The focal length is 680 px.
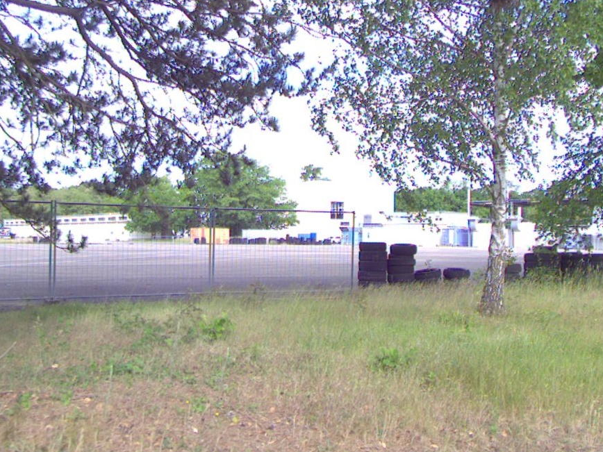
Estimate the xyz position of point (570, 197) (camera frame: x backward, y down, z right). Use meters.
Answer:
(-15.82, -0.60, 5.91)

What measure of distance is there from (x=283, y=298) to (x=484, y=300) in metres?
3.24

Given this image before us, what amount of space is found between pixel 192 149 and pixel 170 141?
1.84 feet

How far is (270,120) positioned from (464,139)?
11.0 feet

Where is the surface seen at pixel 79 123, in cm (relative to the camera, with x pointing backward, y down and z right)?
(-1039, -153, -346)

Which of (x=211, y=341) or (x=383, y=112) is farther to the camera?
(x=383, y=112)

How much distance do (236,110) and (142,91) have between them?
1521 millimetres

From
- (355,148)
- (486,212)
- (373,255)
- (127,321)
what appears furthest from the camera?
(373,255)

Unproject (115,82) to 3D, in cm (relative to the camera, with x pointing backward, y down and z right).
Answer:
(-1002, -206, -278)

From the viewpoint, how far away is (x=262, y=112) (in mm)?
10909

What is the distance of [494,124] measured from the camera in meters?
11.6

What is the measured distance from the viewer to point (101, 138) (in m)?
10.7

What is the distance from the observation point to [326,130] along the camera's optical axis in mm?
11953

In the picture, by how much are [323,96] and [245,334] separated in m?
4.91

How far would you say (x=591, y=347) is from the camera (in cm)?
699

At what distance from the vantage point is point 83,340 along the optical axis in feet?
21.8

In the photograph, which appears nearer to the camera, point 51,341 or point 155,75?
point 51,341

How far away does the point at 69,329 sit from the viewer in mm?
7328

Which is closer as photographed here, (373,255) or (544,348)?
(544,348)

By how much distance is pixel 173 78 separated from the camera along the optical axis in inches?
470

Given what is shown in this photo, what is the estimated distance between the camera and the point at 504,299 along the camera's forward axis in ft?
36.8

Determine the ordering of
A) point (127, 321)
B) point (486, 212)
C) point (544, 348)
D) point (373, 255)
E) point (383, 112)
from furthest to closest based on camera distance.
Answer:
point (373, 255), point (383, 112), point (486, 212), point (127, 321), point (544, 348)

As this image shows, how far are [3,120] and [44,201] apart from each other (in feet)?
5.46
